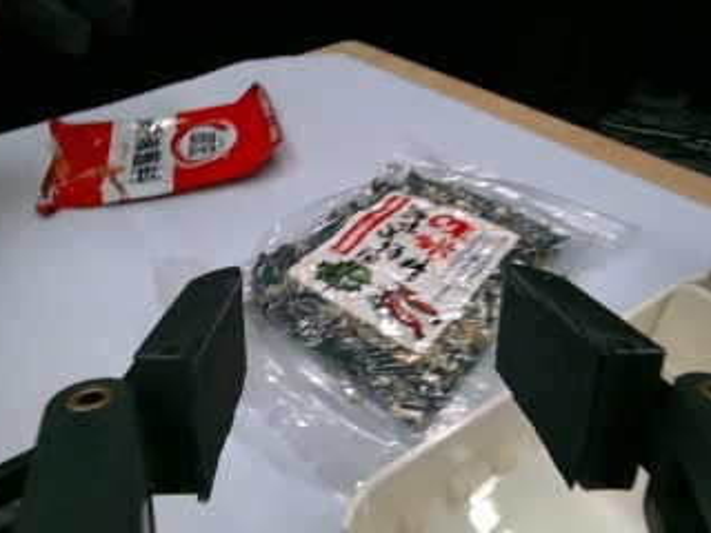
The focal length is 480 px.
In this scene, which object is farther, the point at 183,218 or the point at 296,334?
the point at 183,218

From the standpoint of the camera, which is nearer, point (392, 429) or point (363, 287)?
point (392, 429)

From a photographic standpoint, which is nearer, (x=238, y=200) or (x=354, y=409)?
(x=354, y=409)

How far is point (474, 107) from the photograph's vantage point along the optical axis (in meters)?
0.504

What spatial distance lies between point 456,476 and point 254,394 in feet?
0.371

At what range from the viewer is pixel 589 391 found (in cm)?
7.3

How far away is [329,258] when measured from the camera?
12.16 inches

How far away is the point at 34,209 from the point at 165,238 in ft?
0.439

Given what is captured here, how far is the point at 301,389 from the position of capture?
0.846 ft

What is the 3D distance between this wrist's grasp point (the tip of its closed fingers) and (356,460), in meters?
0.144

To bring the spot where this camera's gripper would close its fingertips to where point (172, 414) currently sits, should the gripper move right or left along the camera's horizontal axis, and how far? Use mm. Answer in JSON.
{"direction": "left", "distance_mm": 29}

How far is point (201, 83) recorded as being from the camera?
0.570 metres

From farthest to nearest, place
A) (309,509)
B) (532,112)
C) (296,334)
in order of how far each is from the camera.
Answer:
(532,112), (296,334), (309,509)

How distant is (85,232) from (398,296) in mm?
254

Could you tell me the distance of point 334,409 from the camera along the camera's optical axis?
0.249 meters

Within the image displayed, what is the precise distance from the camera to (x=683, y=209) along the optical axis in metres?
0.363

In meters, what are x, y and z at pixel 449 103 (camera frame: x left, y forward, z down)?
(-0.097, 0.505, -0.169)

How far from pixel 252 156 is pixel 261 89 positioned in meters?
0.120

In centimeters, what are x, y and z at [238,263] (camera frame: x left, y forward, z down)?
(8.1, 33.2, -0.2)

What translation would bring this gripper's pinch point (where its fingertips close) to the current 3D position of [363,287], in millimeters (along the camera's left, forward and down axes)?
(-1, 177, 6)

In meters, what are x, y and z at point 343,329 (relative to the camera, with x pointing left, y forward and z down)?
(0.007, 0.269, 0.035)

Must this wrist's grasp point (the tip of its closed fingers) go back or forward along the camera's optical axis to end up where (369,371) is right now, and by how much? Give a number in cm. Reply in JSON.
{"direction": "forward", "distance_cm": 13.8}

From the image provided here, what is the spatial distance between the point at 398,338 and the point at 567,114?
1632mm

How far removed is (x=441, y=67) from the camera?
1.614m

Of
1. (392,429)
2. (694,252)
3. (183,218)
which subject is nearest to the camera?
(392,429)

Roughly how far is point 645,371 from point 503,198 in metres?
0.296

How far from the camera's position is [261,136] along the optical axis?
43.7 centimetres
